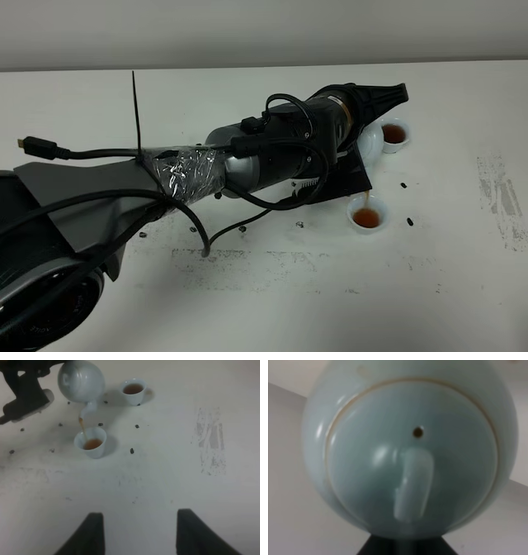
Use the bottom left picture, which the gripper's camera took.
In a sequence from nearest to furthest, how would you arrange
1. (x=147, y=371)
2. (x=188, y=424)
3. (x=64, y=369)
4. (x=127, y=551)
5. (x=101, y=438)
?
(x=127, y=551) → (x=64, y=369) → (x=101, y=438) → (x=188, y=424) → (x=147, y=371)

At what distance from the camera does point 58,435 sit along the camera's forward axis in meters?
0.547

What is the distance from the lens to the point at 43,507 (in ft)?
1.434

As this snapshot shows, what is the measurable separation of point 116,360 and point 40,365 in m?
0.381

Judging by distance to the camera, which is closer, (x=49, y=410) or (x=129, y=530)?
(x=129, y=530)

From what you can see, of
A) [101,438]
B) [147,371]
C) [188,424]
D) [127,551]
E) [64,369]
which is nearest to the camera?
[127,551]

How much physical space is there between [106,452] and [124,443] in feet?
0.126

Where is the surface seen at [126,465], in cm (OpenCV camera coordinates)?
(-0.5, 1.3, 47.0)

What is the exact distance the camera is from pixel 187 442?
484mm

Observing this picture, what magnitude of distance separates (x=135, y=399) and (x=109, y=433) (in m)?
0.096

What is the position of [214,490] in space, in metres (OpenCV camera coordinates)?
(0.131, 0.050, 0.412)

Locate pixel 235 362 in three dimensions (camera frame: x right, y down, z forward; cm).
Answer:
(24.6, -22.2, 62.5)

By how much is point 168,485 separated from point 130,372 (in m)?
0.355

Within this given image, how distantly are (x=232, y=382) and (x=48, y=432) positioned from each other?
409mm

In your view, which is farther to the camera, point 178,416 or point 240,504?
point 178,416

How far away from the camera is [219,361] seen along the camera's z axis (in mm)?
635

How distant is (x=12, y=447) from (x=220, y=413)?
1.393 ft

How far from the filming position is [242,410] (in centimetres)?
51.6

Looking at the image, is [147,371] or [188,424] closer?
[188,424]

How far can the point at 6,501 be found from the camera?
455mm

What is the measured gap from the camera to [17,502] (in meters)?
0.450

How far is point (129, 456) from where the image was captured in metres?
0.483

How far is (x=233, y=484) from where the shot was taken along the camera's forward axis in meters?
0.415
